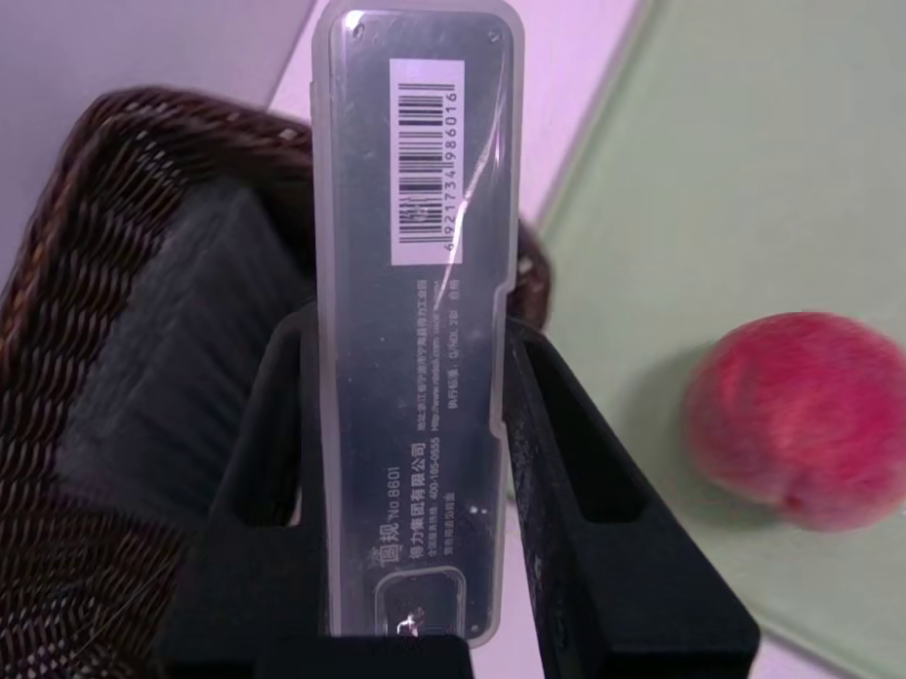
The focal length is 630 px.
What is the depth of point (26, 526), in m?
0.30
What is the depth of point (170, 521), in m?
0.23
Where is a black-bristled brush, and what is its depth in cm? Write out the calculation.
Pixel: (149, 435)
Edge pixels: (117, 508), (260, 204)
Size in pixels = √((260 - 117)² + (508 - 204)²) = 336 px
Real size ≈ 12.8 cm
Distance from the camera = focal length · real size / size in pixels = 630 · 12.8 / 336 = 24.0 cm
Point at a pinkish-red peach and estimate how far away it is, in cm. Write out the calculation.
Pixel: (808, 398)
Edge pixels: (772, 505), (861, 324)
Size in pixels = √((861 - 772)² + (505 - 324)²) = 202 px
Real size ≈ 6.3 cm
Distance from the camera = focal length · real size / size in pixels = 630 · 6.3 / 202 = 19.6 cm
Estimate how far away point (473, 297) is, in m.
0.11
